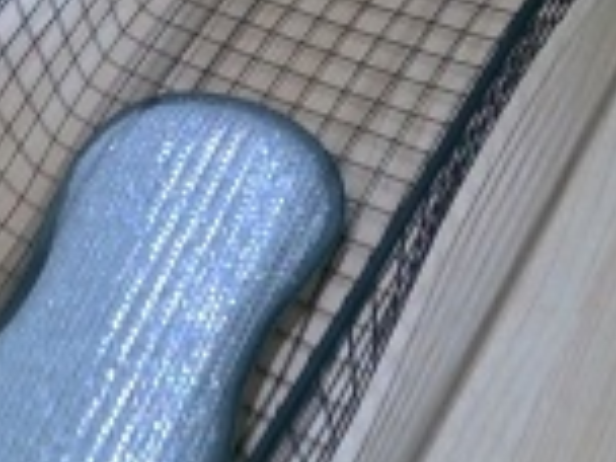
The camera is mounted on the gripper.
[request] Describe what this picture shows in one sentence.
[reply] A shiny, light blue object with a rounded end and a narrower middle lies in a dark mesh container beside a pale, grooved surface.
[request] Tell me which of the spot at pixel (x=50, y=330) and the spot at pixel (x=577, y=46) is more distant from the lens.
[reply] spot at pixel (x=577, y=46)
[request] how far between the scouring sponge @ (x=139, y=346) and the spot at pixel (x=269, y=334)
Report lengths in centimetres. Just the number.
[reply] 4.0
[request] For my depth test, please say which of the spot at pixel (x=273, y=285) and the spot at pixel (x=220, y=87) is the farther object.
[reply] spot at pixel (x=220, y=87)
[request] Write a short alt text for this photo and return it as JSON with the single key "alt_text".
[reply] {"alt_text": "Sparkly blue object with a rounded end resting in a dark mesh basket"}
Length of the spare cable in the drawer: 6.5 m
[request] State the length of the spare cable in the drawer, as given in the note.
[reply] 6.5 m
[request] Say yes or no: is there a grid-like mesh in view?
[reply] Yes, there is.
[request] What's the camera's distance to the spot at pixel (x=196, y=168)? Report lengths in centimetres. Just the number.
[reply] 28.9
